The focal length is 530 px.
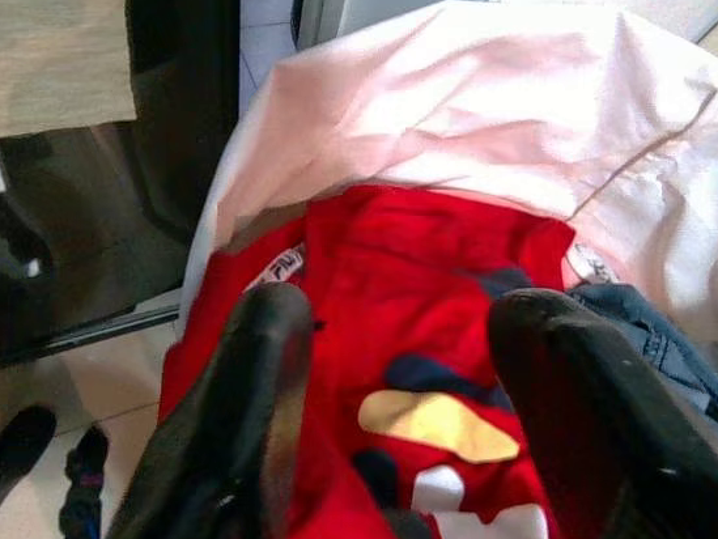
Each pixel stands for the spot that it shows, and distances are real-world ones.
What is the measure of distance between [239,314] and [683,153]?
33.9 centimetres

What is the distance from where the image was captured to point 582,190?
1.250 feet

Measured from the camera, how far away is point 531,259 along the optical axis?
358 millimetres

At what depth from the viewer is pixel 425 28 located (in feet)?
0.778

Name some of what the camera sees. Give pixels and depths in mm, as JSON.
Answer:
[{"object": "red garment", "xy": [390, 264], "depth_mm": 314}]

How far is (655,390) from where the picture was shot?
0.066 meters

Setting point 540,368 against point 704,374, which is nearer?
point 540,368

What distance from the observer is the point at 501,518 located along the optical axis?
23.7 centimetres

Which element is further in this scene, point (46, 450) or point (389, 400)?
point (46, 450)

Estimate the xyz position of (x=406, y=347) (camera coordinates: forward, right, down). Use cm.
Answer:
(28.8, 2.5, 4.2)

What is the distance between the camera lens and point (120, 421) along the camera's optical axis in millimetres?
796

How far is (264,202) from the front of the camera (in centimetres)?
26.6

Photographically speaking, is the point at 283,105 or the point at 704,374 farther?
the point at 704,374

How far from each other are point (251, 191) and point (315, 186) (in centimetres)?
6.3

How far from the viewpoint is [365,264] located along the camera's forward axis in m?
0.310

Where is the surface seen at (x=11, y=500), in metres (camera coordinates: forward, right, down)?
(0.738, -0.485, 0.322)

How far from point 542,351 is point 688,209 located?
1.119 ft

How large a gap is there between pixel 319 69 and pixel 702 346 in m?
0.338
